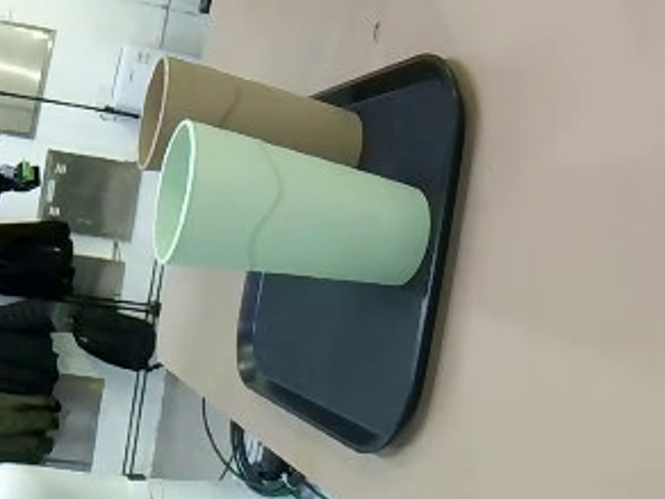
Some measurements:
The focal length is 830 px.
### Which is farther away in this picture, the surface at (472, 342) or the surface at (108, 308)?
the surface at (108, 308)

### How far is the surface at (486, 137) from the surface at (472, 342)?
12.1 centimetres

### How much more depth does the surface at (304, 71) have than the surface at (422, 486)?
30.5 centimetres

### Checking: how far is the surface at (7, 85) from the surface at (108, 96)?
56.2 centimetres

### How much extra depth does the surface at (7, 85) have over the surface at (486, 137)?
375.5 centimetres

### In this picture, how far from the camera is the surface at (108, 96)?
445.8 centimetres

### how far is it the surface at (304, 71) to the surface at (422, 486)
44.2 centimetres

